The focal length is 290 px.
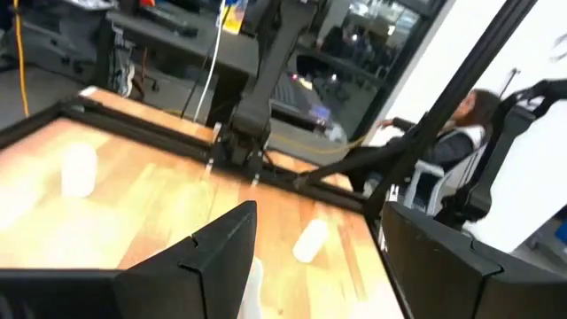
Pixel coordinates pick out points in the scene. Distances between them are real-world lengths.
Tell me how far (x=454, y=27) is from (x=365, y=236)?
3115mm

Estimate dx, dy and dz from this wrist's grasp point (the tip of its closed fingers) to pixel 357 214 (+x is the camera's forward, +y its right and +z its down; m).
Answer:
(0.640, 0.176, 0.118)

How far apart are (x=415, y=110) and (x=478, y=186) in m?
2.738

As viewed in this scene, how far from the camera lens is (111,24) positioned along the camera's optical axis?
831 mm

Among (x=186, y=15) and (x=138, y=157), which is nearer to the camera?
(x=138, y=157)

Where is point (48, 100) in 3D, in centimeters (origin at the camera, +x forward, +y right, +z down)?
(215.2, -180.4, -46.9)

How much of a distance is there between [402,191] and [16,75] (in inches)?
115.49

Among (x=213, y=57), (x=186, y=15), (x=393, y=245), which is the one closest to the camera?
(x=393, y=245)

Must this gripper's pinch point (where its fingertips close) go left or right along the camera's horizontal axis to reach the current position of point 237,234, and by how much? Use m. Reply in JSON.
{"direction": "left", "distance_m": 0.024}

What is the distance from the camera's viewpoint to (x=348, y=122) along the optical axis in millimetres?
3960

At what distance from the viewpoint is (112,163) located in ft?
1.738

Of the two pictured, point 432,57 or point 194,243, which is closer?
point 194,243

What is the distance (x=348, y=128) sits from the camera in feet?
13.099

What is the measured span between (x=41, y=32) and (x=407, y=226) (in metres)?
3.366

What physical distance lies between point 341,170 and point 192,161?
1.126 feet

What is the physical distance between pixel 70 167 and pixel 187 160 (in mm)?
241

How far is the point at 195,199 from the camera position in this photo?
0.543m

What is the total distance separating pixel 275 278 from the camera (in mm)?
466

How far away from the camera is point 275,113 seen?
1026 mm

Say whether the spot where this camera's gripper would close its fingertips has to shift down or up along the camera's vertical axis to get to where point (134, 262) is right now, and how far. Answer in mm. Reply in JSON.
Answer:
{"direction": "down", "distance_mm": 118}

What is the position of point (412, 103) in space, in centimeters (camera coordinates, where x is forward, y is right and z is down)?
(323.8, 143.0, -67.1)

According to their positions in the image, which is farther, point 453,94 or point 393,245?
point 453,94

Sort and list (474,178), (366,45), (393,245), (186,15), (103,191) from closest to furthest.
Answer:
(393,245), (103,191), (474,178), (186,15), (366,45)

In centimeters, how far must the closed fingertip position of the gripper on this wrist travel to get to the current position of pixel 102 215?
43.4

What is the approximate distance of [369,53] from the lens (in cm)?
359.9

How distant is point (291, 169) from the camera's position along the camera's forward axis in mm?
784

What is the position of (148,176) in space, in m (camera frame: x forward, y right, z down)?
(0.543, -0.262, 0.027)
